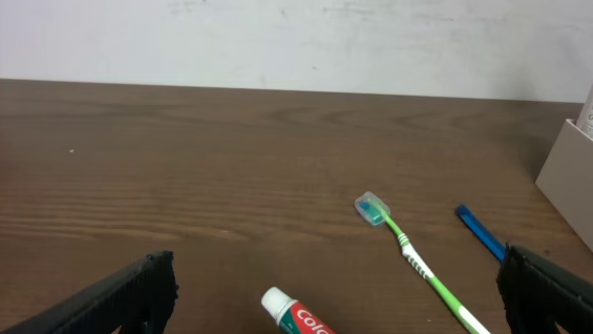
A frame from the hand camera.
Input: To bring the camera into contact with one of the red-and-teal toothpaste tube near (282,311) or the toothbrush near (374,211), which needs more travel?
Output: the toothbrush
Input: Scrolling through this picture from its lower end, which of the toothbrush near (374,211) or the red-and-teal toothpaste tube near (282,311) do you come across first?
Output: the red-and-teal toothpaste tube
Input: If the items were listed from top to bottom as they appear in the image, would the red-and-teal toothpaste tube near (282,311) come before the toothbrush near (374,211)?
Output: no
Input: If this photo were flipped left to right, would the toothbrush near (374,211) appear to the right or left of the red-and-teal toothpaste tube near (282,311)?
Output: left
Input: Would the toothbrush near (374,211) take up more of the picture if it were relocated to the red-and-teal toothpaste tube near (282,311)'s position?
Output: yes
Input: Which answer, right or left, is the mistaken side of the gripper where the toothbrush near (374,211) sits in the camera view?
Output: left
